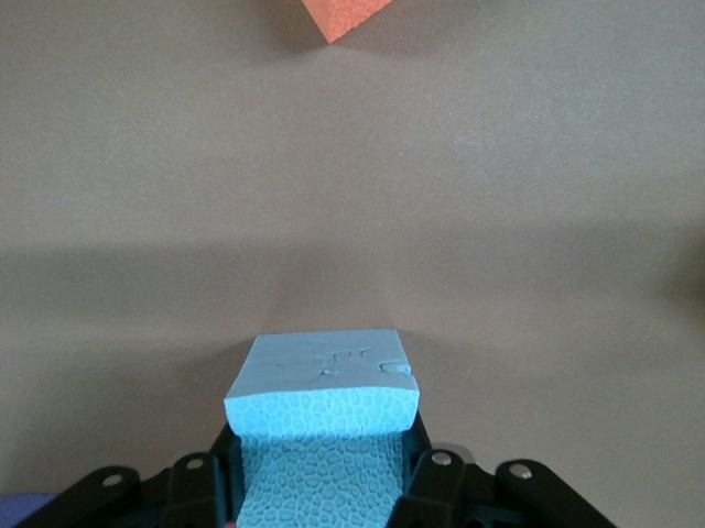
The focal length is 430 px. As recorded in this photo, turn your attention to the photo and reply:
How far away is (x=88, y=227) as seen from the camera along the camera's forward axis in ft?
0.575

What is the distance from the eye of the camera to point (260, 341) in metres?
0.174

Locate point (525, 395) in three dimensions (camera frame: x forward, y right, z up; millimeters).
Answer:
(193, 78, -59)

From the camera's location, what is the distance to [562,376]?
19.1cm

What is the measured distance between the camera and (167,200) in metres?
0.174

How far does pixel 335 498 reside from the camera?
0.123 metres

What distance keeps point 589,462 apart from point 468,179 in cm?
14.5

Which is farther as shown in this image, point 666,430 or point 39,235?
point 666,430

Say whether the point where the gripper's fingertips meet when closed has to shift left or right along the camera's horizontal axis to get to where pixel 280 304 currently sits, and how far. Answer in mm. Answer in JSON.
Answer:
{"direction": "left", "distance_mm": 21}

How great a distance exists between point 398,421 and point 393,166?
9.9 cm

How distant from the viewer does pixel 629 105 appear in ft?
0.567

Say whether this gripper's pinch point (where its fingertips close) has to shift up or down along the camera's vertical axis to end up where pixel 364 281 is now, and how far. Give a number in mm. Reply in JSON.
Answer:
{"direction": "up", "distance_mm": 53}

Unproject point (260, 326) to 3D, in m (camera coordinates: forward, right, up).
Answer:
(0.184, -0.041, -0.026)

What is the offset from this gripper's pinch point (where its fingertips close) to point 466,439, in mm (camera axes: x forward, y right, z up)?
(32, 62, -21)

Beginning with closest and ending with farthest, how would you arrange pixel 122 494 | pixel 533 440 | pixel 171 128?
pixel 122 494 < pixel 171 128 < pixel 533 440

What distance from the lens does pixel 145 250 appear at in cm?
17.7

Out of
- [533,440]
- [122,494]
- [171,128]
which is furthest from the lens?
[533,440]

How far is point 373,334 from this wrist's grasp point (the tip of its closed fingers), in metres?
0.038

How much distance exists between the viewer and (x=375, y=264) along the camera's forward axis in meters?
0.181

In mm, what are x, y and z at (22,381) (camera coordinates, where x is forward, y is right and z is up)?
(186, -146, -51)

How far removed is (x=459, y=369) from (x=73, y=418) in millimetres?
175

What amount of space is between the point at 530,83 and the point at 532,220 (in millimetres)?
56

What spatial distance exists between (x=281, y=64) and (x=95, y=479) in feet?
0.492

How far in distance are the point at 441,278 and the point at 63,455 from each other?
0.189 m

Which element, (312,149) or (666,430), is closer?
(312,149)

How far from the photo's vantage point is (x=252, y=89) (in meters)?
0.167
